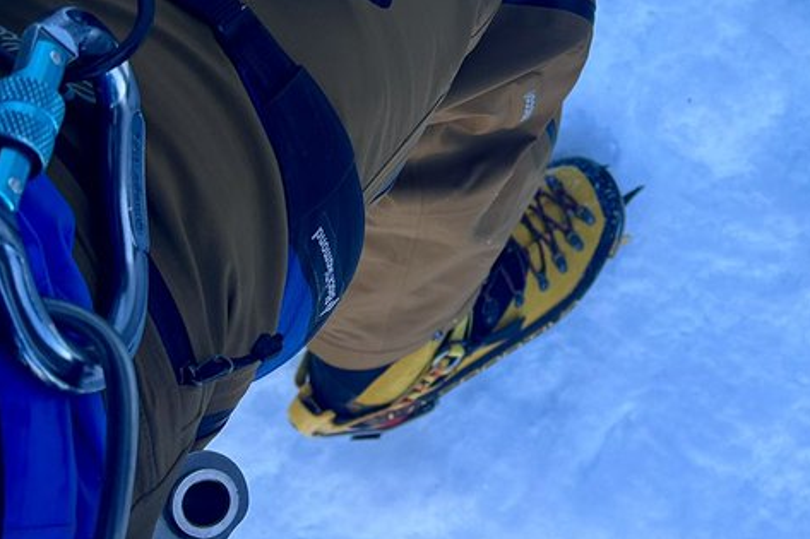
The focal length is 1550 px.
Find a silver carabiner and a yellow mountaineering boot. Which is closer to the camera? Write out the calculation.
Silver carabiner: pixel (24, 159), depth ≈ 44.6 cm
Yellow mountaineering boot: pixel (488, 322), depth ≈ 107.0 cm
Depths: 44.6 < 107.0
Answer: silver carabiner
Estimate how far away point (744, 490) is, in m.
1.107
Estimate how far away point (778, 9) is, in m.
1.142
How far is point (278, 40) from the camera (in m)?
0.599
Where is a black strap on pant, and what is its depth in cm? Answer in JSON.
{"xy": [271, 100], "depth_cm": 58.4}
